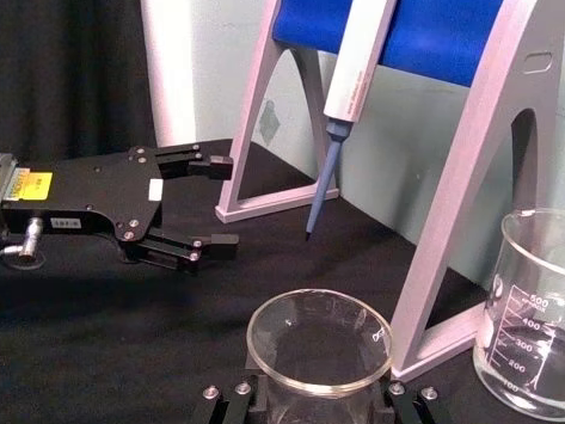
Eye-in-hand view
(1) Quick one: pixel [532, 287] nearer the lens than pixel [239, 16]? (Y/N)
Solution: Y
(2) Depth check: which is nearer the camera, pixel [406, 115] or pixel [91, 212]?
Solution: Pixel [91, 212]
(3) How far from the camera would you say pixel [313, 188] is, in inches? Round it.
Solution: 24 in
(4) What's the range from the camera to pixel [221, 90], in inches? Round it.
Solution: 35 in
